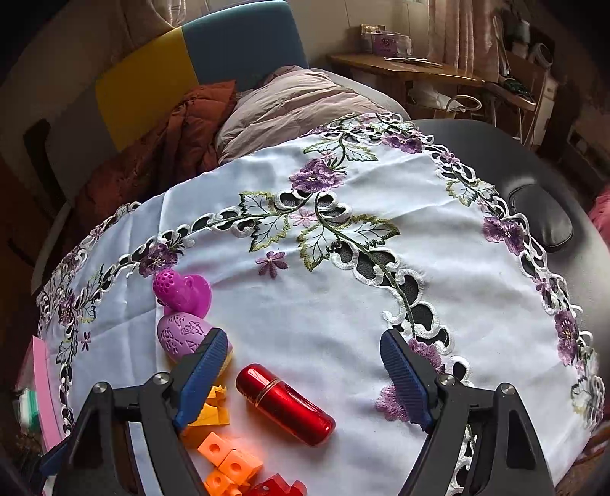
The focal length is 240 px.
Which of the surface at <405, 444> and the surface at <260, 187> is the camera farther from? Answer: The surface at <260, 187>
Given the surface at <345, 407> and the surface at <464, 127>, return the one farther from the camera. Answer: The surface at <464, 127>
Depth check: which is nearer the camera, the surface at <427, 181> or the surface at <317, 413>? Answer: The surface at <317, 413>
